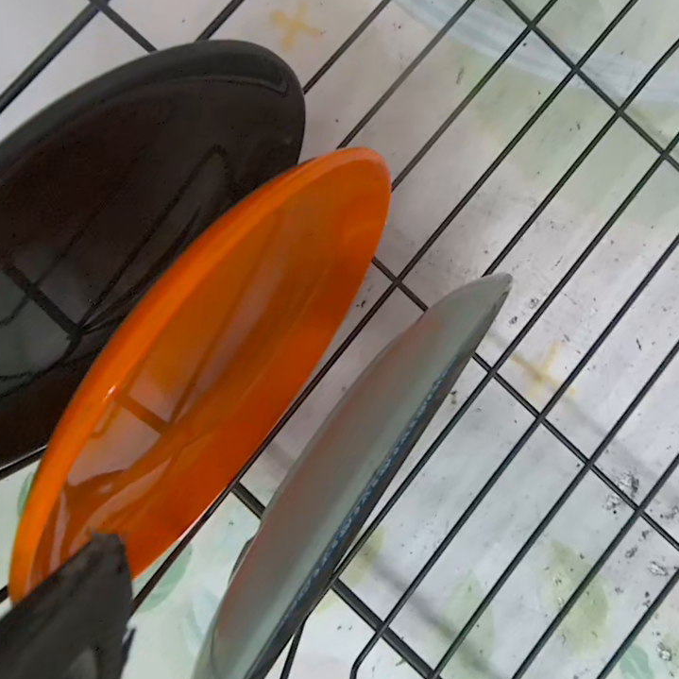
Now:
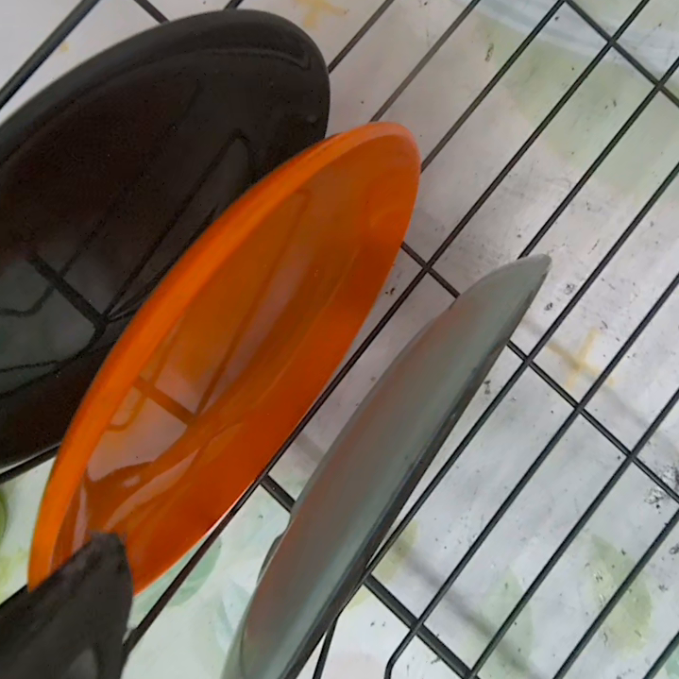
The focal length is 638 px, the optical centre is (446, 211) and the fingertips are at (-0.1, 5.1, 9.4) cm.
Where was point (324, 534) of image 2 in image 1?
[294, 538]
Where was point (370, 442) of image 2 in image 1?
[340, 449]
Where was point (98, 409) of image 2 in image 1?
[83, 416]
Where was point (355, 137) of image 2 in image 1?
[331, 161]
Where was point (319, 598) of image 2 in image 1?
[287, 598]
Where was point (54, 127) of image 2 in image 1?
[43, 146]
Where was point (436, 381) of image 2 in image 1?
[405, 390]
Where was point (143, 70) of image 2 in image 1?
[130, 94]
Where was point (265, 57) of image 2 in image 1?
[246, 84]
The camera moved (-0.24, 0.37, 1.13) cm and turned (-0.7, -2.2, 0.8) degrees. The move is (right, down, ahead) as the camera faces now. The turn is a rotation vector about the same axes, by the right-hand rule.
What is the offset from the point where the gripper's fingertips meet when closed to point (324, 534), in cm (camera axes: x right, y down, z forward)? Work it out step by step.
In image 1: (294, 538)
Lens distortion: small
Corrected for the turn = (294, 538) rotated by (0.7, 2.2, -0.8) degrees = (325, 527)
Disparity in y = 527 - 534 = -7 px, too small to triangulate
Depth by eye ≈ 12.5 cm
Right of the camera ≈ -2.4 cm
Down from the camera ≈ 5.9 cm
Offset = (right, down, depth) - fingertips = (-2.4, 5.9, 12.5) - (-0.1, 5.1, 9.4) = (-2.3, 0.8, 3.1) cm
Between the fingers? no
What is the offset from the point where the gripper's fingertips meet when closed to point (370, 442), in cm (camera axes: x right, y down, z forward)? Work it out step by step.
In image 1: (340, 449)
Lens distortion: small
Corrected for the turn = (340, 449) rotated by (0.7, 2.2, -0.8) degrees = (369, 440)
Disparity in y = 440 - 442 = -2 px, too small to triangulate
Depth by eye ≈ 13.2 cm
Right of the camera ≈ -1.6 cm
Down from the camera ≈ 4.5 cm
Offset = (right, down, depth) - fingertips = (-1.6, 4.5, 13.2) - (-0.1, 5.1, 9.4) = (-1.5, -0.6, 3.8) cm
Between the fingers? no
